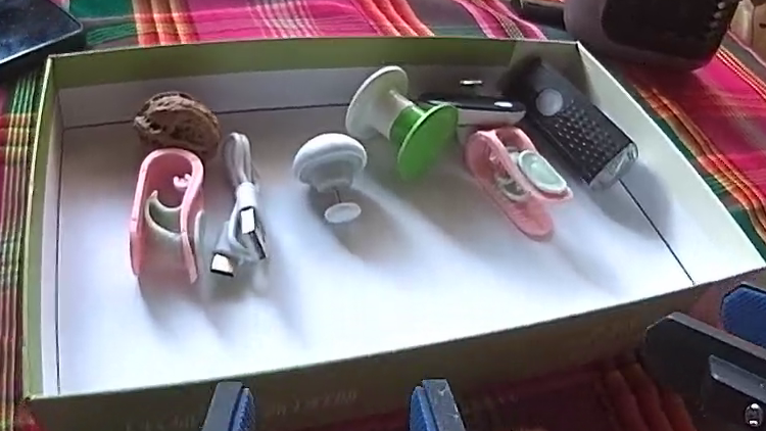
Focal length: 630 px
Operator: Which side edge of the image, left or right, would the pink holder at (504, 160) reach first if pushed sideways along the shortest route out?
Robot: right
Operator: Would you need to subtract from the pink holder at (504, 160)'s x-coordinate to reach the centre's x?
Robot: yes
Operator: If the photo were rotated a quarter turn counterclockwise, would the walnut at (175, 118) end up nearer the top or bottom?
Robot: bottom
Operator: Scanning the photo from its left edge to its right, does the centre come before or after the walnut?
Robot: after
